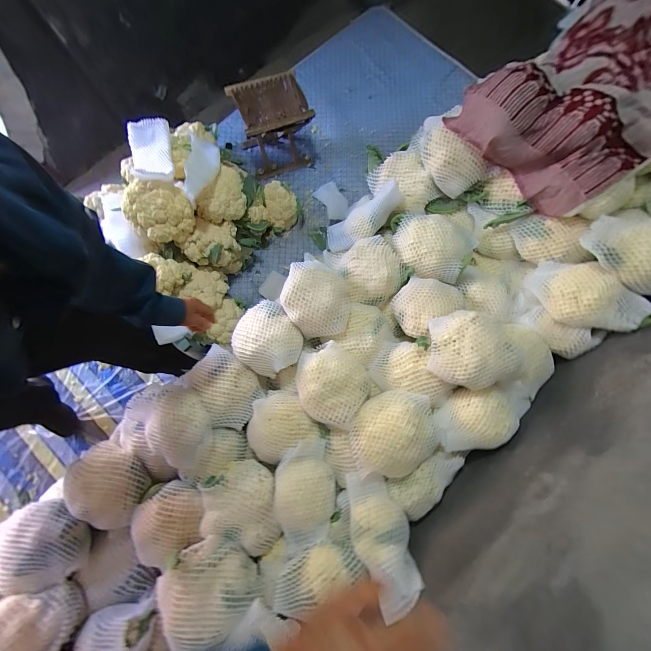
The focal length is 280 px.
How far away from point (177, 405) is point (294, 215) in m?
0.83

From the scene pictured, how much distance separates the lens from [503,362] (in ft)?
2.25

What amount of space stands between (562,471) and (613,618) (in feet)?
0.80

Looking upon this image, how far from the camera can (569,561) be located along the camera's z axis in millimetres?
431

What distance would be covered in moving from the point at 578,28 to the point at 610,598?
1241mm

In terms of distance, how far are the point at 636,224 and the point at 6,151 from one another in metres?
1.08

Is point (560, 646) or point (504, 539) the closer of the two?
point (560, 646)

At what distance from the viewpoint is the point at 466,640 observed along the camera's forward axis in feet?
1.48

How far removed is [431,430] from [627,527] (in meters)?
0.36

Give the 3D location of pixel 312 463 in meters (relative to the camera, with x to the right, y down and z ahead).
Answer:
(-0.036, 0.372, 0.762)

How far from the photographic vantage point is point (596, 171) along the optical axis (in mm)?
681

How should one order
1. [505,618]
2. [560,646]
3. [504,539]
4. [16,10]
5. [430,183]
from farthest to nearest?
[16,10] > [430,183] > [504,539] > [505,618] > [560,646]

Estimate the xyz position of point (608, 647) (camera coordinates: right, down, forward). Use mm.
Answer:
(334, 380, 333)

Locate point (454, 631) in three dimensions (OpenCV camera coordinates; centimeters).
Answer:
(21.6, 51.3, 47.3)

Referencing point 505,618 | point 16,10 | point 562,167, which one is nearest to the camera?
point 505,618

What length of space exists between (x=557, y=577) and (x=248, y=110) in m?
1.50

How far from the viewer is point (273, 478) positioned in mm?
750

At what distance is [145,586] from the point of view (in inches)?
29.23

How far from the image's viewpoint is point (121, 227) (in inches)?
34.32

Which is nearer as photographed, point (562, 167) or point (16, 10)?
point (562, 167)

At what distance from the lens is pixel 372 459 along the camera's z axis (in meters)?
0.71

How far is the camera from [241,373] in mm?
813

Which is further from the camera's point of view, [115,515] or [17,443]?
[17,443]
